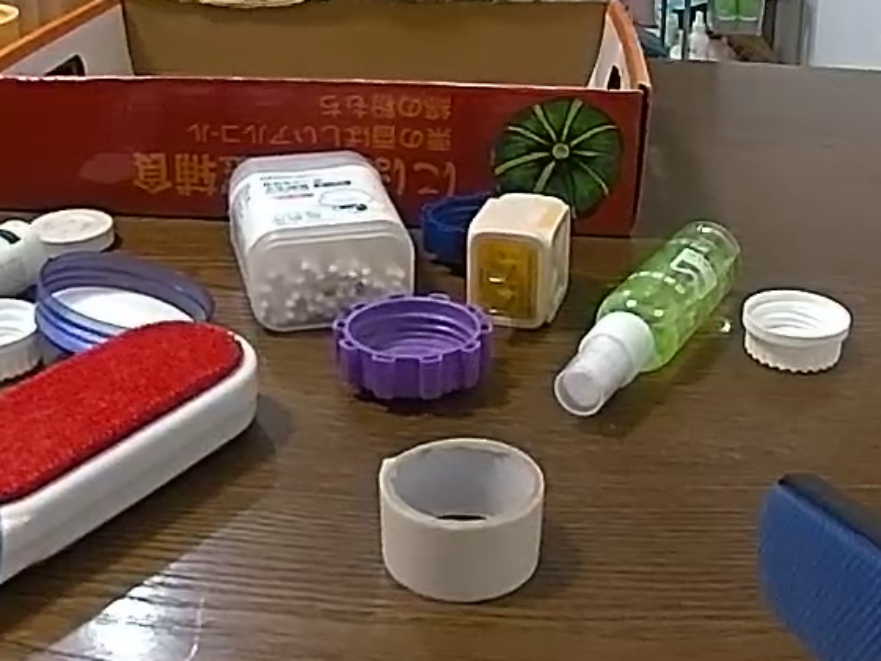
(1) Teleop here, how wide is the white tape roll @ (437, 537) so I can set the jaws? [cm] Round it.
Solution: 4 cm
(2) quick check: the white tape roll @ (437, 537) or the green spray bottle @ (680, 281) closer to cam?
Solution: the white tape roll
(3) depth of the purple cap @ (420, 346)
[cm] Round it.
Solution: 40 cm
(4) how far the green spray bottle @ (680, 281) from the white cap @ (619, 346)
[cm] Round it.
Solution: 5 cm
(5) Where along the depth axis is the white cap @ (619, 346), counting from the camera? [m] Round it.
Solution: 0.38 m
